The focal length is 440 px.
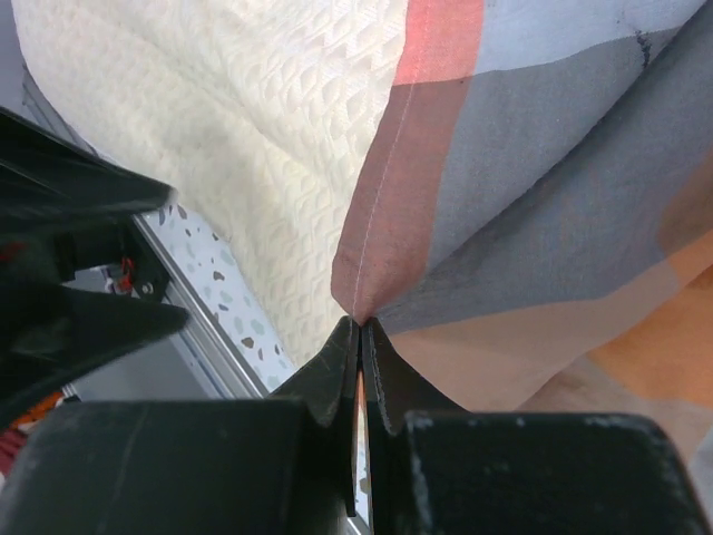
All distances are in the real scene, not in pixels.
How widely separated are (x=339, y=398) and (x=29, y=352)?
0.224 m

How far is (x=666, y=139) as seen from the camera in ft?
0.510

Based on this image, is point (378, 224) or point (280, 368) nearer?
point (378, 224)

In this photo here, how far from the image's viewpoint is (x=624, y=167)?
16.1 centimetres

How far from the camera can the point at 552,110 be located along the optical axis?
0.147m

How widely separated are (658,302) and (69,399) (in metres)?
0.968

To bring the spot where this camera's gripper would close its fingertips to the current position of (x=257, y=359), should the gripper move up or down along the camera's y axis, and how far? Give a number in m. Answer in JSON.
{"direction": "down", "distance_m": 0.068}

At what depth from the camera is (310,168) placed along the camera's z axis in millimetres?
226

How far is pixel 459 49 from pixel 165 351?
20.92 inches

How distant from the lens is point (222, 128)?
10.71 inches

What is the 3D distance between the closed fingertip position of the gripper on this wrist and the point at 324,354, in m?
0.043

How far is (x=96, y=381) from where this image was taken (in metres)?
0.756

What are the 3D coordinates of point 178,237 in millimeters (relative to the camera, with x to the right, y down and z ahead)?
(-203, -40, 476)

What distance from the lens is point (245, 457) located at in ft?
0.103

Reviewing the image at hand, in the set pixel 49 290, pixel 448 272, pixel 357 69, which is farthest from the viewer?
pixel 49 290

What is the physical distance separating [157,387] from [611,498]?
2.172 ft

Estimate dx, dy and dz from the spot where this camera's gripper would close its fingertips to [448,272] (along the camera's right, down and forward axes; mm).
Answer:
(34, -19, 24)

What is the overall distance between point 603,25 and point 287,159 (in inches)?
6.13

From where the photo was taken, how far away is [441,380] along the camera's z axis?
19.8 centimetres

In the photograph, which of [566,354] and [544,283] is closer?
[544,283]

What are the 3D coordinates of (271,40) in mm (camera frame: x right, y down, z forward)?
(-48, -118, 220)

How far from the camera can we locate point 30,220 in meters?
0.163

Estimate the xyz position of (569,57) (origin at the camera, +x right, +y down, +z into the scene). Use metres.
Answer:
(0.066, -0.070, 0.140)

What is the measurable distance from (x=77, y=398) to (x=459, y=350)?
0.894m

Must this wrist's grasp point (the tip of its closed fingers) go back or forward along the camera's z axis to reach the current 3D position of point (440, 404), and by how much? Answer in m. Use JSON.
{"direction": "back", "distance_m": 0.115}

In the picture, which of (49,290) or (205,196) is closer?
(49,290)

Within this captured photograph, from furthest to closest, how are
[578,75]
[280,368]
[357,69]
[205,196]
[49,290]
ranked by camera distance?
[280,368]
[205,196]
[49,290]
[357,69]
[578,75]
